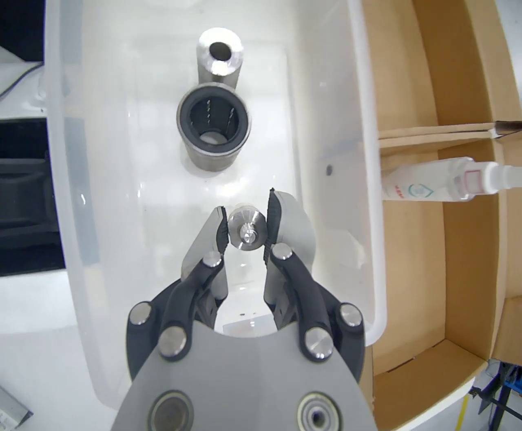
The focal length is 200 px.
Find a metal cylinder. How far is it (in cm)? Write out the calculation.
Position in the image: (220, 48)
Edge pixels: (196, 53), (242, 60)
Span in the image = sqrt((242 - 196)^2 + (60 - 53)^2) = 47 px
Physical span: about 3.7 cm
Depth = focal length * physical span / span in the image = 200 * 3.7 / 47 = 15.7 cm
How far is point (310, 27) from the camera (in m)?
0.169
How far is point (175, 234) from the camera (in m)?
0.199
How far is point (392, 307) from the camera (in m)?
0.258
